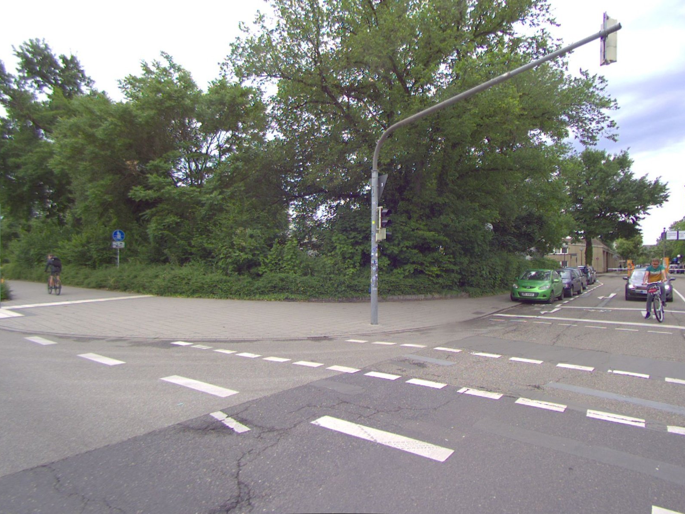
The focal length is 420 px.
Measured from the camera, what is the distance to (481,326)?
10.6 metres

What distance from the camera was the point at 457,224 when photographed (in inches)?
735

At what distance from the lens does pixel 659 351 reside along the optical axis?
25.2 feet

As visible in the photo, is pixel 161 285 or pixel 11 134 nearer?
pixel 161 285

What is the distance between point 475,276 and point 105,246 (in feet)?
69.5

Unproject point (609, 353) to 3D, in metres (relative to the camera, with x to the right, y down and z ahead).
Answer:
(4.64, 1.60, 7.34)

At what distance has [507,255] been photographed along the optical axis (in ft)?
82.0

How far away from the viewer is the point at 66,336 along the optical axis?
851 centimetres

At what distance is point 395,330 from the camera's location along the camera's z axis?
33.0 ft

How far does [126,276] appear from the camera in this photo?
20.5 meters

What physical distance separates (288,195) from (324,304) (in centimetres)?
1236

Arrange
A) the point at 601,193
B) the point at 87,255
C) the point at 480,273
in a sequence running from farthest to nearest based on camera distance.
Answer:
the point at 601,193
the point at 87,255
the point at 480,273

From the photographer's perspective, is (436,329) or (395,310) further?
(395,310)

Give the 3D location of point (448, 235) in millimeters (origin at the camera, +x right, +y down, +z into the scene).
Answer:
(5122, -988, 20352)

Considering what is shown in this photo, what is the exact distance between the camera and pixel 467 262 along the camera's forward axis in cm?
2080

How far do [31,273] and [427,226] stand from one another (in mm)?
28694

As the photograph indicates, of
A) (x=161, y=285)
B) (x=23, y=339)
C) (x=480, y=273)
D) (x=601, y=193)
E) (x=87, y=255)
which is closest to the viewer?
(x=23, y=339)

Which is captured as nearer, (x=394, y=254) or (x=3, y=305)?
(x=3, y=305)

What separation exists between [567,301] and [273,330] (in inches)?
527

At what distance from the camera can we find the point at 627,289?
1972 cm

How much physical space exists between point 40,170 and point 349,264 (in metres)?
26.8

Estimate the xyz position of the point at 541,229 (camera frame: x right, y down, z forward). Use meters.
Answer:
(15.38, -2.03, 32.70)

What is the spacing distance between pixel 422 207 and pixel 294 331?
490 inches
